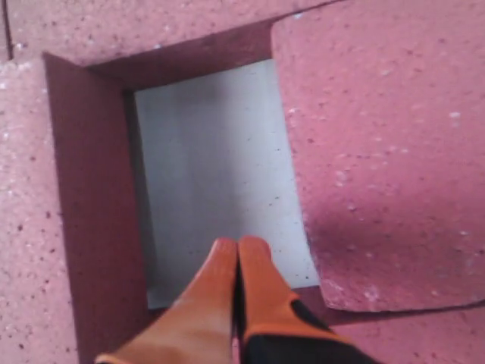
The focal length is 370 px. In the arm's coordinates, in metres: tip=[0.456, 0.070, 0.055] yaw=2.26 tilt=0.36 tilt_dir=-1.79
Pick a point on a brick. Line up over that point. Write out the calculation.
Brick: pixel (383, 83)
Spot straight below the gripper: (270, 218)
Gap right in the image ≈ 0.046 m
Gap up in the image ≈ 0.062 m
Image right, in the arm's axes = (cos(yaw), sin(yaw)) = (cos(2.26), sin(2.26)) = (-0.636, 0.772)
Image up, in the arm's axes = (-sin(yaw), cos(yaw)) = (-0.772, -0.636)
Move = gap right × image right + gap up × image up = 0.046 × (-0.636, 0.772) + 0.062 × (-0.772, -0.636) = (-0.077, -0.004) m
Goal = tip + move = (0.456, 0.070) + (-0.077, -0.004) = (0.379, 0.066) m
Length of the move = √((-0.077)² + (-0.004)²) = 0.077 m
Lined up before moving (within 0.02 m)? 0.077 ≥ 0.02, so no
